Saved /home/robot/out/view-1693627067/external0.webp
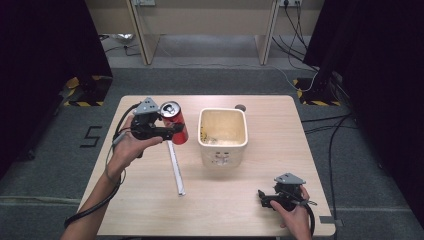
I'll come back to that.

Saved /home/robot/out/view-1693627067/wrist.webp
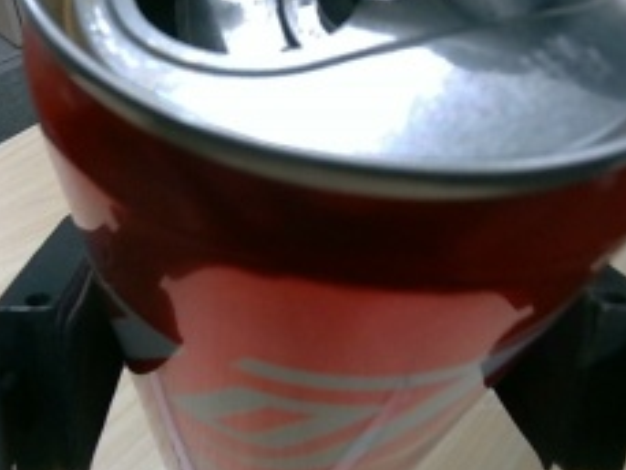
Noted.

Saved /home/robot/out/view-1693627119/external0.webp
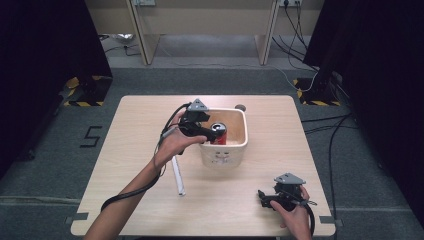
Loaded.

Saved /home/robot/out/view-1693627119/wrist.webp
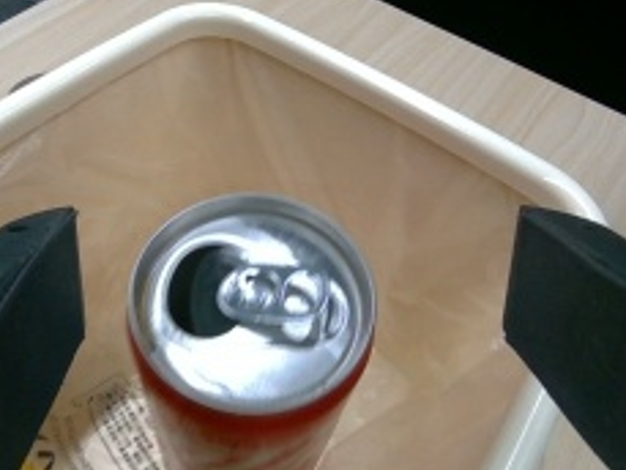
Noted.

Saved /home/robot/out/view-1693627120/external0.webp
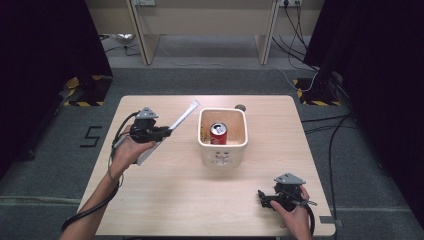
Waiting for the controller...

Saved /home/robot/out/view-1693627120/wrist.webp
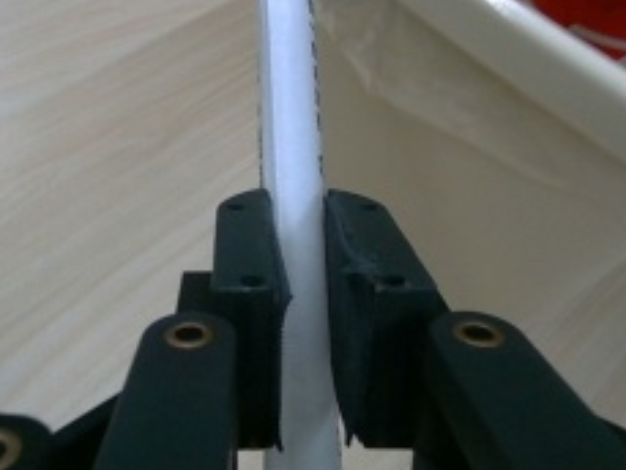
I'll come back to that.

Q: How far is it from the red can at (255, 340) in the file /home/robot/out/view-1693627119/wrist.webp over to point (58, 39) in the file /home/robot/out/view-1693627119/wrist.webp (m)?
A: 0.361
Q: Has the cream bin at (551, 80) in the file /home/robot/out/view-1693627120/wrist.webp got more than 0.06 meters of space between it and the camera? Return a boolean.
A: true
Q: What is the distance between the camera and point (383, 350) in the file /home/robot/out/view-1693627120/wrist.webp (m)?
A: 0.081
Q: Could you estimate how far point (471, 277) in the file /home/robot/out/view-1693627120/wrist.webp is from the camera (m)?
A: 0.244
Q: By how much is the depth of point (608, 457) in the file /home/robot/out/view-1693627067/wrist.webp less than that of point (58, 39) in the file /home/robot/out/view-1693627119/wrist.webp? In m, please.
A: 0.318
